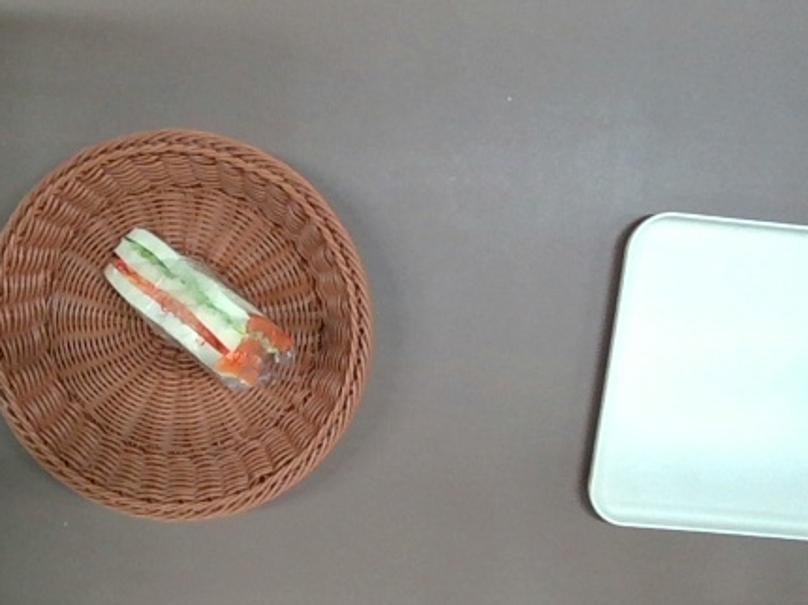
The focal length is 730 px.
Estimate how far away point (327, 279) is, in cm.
56.3
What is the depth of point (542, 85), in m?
0.58
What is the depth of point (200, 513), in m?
0.56
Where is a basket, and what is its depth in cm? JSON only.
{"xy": [115, 410], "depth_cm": 59.3}
